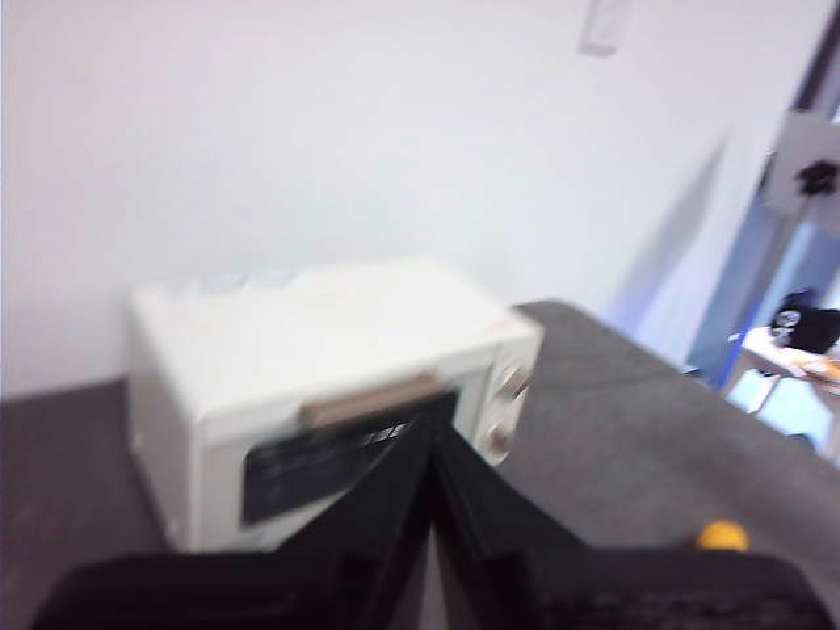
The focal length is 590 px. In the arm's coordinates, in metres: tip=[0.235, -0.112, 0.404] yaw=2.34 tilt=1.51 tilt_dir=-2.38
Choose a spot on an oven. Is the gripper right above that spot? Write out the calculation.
Oven: at (316, 381)
Where the gripper would land: below the picture
Offset right in the picture ≈ -0.065 m
Offset up in the picture ≈ 0.315 m
Picture right, in the arm's axes = (cos(yaw), sin(yaw)) = (cos(2.34), sin(2.34)) = (-0.696, 0.718)
Picture up, in the arm's axes = (-sin(yaw), cos(yaw)) = (-0.718, -0.696)
Move = offset right * picture right + offset up * picture up = -0.065 * (-0.696, 0.718) + 0.315 * (-0.718, -0.696) = (-0.181, -0.266) m
Target = tip + move = (0.235, -0.112) + (-0.181, -0.266) = (0.054, -0.378) m
Length of the move = sqrt((-0.181)^2 + (-0.266)^2) = 0.322 m
Lined up (within 0.02 m)? 0.322 >= 0.02, so no
